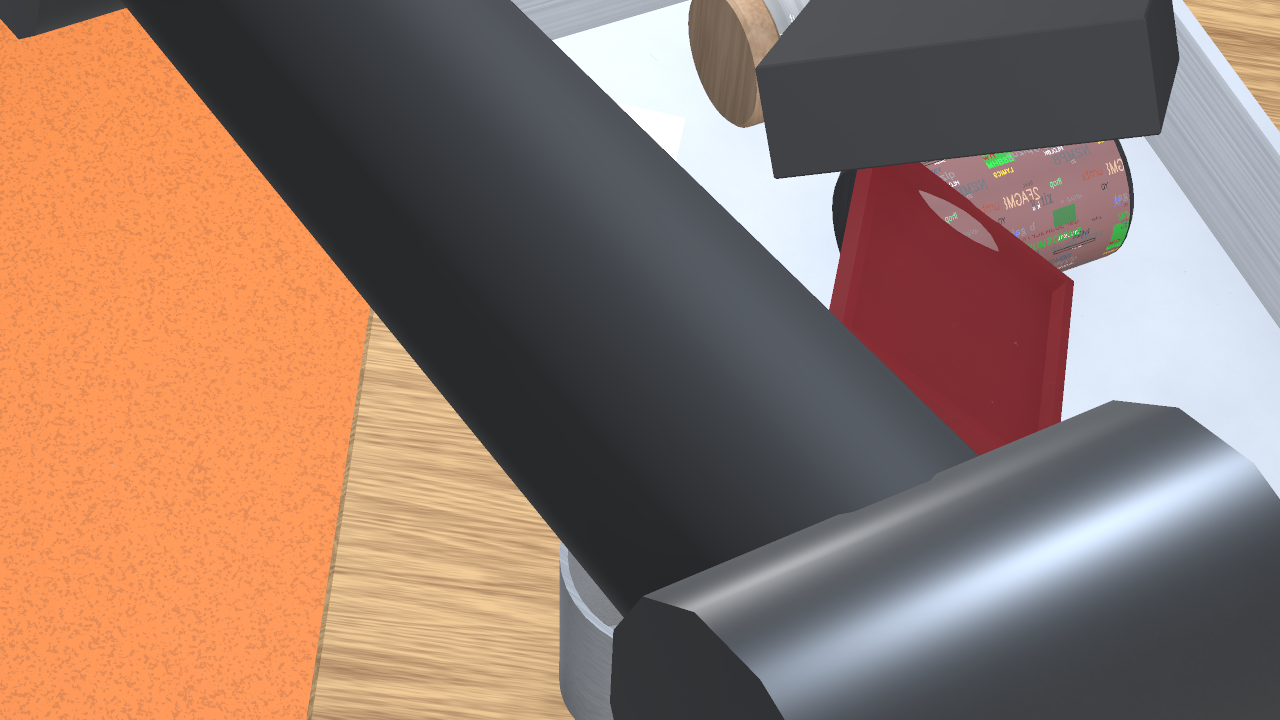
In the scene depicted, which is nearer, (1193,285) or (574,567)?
(574,567)

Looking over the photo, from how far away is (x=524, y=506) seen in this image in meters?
1.164

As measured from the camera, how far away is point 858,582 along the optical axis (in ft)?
1.528

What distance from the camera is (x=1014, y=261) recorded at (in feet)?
3.936

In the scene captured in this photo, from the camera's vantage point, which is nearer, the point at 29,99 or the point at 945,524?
the point at 945,524

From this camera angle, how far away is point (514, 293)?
1.844 ft

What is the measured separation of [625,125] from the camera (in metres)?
0.600

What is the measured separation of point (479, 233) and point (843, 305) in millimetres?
525

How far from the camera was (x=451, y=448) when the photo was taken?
117.4 cm

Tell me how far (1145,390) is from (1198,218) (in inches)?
4.01

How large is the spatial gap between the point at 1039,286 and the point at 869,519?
730 millimetres

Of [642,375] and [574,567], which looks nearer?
[642,375]

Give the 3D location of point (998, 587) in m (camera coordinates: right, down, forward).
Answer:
(0.058, 0.037, 0.463)

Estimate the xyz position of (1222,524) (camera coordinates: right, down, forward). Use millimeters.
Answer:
(96, 27, 476)

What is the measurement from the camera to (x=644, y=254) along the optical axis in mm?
554

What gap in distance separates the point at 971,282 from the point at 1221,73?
0.169 meters

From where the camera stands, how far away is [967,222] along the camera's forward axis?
1.188 metres
